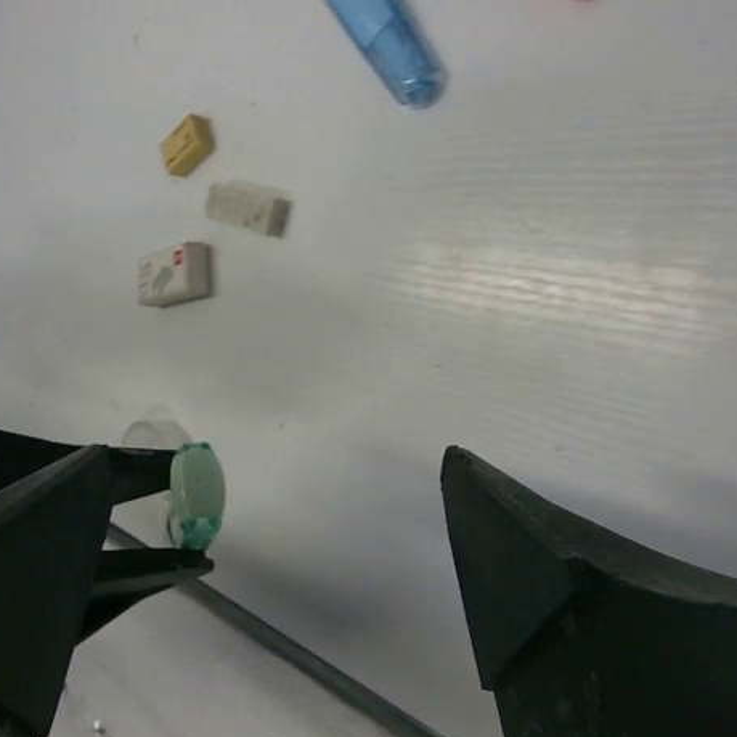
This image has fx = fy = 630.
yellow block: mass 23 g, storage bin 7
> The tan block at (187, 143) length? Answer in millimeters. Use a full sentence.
At full length, the tan block at (187, 143) measures close to 38 millimeters.
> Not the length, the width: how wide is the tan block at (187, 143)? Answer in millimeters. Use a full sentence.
To grasp the tan block at (187, 143), the gripper must open about 26 millimeters.
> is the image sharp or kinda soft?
It's a bit soft and grainy, with a glare patch on the right side of the surface.
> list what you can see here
Dark gripper fingers, a pale green oval item, a clear round item, three small blocks or boxes, a blue wrapped item, a dark rod and a bit of something red at the top edge, on a whitish surface.
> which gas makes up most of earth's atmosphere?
Nitrogen
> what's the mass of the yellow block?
The yellow block's mass is 23 g.
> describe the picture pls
A view past dark gripper fingers onto a whitish surface with a few small objects scattered on it, mostly on the left, and a dark rod running diagonally near the bottom.
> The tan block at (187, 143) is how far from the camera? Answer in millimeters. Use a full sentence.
The camera's distance to the tan block at (187, 143) comes out to 369 millimeters.
